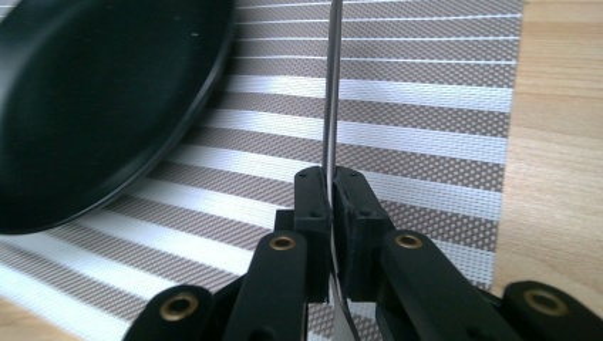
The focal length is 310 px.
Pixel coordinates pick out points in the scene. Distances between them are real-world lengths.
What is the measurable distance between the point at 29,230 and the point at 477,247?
0.628 ft

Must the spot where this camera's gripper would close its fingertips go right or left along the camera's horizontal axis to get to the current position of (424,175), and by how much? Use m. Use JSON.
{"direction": "right", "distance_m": 0.041}

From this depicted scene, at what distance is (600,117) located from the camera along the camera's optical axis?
0.374 feet

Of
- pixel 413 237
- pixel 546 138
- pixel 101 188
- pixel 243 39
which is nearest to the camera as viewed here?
pixel 413 237

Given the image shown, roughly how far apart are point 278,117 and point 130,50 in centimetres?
11.7

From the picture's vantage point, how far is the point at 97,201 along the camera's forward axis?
0.139 m

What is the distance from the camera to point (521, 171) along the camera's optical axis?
0.378 feet

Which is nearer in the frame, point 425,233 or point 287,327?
point 287,327

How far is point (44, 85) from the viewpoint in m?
0.210

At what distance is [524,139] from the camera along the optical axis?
0.390ft

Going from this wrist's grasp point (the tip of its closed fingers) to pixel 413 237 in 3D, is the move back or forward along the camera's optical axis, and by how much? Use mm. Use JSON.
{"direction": "back", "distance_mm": 42}

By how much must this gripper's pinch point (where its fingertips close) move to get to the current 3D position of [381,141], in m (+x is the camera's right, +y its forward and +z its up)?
(0.026, 0.023, 0.019)

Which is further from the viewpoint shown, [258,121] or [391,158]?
[258,121]

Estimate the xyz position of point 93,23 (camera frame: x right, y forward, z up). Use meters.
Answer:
(-0.147, 0.217, 0.104)

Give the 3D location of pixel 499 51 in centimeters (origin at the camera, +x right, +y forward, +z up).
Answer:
(8.6, 13.3, 5.1)

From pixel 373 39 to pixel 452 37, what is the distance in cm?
3.6

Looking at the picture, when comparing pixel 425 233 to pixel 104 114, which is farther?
pixel 104 114

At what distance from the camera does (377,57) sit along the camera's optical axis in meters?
0.150

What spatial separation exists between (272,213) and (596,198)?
120 millimetres

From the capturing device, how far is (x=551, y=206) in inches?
4.28

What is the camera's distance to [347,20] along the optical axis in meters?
0.163

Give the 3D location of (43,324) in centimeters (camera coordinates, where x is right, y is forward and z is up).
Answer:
(-13.0, 15.5, -7.8)

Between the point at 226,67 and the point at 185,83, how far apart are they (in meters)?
0.025

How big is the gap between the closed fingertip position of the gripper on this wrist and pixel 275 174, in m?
0.039

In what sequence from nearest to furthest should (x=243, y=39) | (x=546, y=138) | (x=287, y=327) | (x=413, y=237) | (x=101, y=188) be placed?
(x=287, y=327), (x=413, y=237), (x=546, y=138), (x=101, y=188), (x=243, y=39)

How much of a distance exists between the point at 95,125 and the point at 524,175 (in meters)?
0.218

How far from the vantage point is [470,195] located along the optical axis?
0.386 ft
